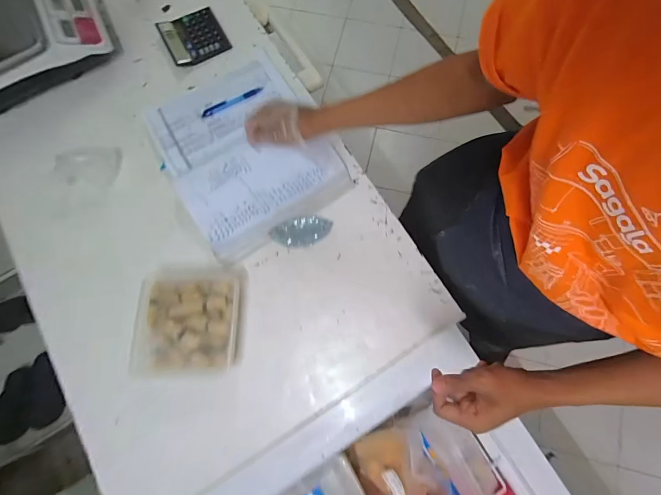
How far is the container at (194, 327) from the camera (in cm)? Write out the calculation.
Edges: (136, 321), (240, 321)
Physical span ≈ 17.9 cm
Span in pixels = 240 − 136 = 104 px
Focal length ≈ 330 px
Depth = focal length × physical span / span in pixels = 330 × 17.9 / 104 = 56.8 cm
